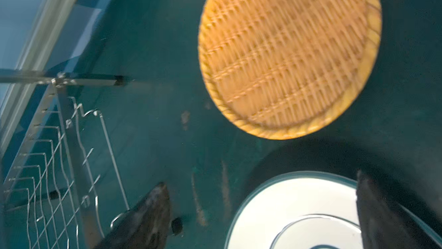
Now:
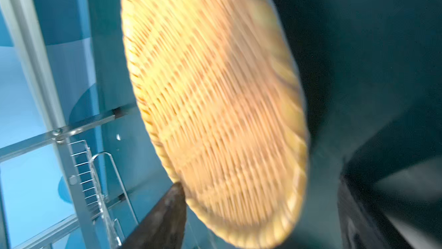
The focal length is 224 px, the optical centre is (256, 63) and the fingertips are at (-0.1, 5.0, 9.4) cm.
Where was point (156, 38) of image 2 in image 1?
[240, 1]
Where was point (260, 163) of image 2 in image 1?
[330, 71]
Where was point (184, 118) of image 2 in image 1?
[247, 61]
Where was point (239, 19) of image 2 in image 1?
out of view
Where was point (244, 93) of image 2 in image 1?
[325, 30]
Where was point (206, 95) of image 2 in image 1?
[279, 41]
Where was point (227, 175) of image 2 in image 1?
[288, 93]
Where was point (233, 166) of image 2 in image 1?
[297, 85]
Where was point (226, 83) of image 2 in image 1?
[307, 28]
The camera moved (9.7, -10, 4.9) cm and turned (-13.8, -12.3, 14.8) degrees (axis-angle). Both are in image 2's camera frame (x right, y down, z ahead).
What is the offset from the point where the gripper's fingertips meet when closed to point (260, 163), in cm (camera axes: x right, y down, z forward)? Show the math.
Match in image 1: (330, 71)
Lens distortion: small
Without the rotation = (330, 71) rotated by (13.8, 12.3, -14.8) degrees = (384, -14)
Disparity in y = -14 − 163 = -177 px
Pixels from centre = -14 − 63 = -77 px
Depth = (focal length × move down − pixels from centre × move ahead) ÷ disparity = (224 × (-10) − (-77) × 4.9) ÷ (-177) = (-2240 − (-377.3)) ÷ (-177) = -1862.7 ÷ (-177) = 10.5 cm
Right of the camera ≈ 0.2 cm
Down from the camera ≈ 4.4 cm
From the fingertips = (right, down, depth) − fingertips = (0.2, 4.4, 10.5) − (-0.1, 5.0, 9.4) = (0.3, -0.6, 1.1) cm
Between the fingers? maybe
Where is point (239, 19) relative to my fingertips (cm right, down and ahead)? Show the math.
Match in image 1: out of view, so can't triangulate
Depth ≈ 9.6 cm
Right of the camera ≈ -0.7 cm
Down from the camera ≈ -1.7 cm
From the fingertips = (right, down, depth) − fingertips = (-0.7, -1.7, 9.6) − (-0.1, 5.0, 9.4) = (-0.6, -6.7, 0.2) cm
Between the fingers? no
